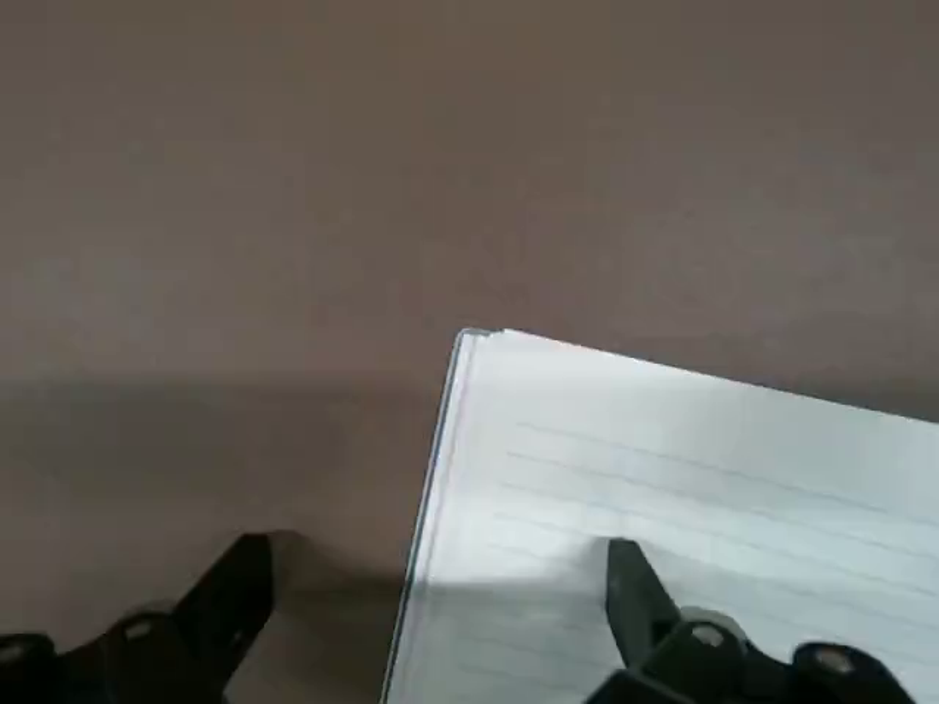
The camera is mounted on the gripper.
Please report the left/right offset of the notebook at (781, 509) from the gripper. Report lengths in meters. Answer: Right: 0.085 meters.
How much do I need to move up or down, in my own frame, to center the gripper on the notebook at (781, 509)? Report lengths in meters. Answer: Up: 0.016 meters.
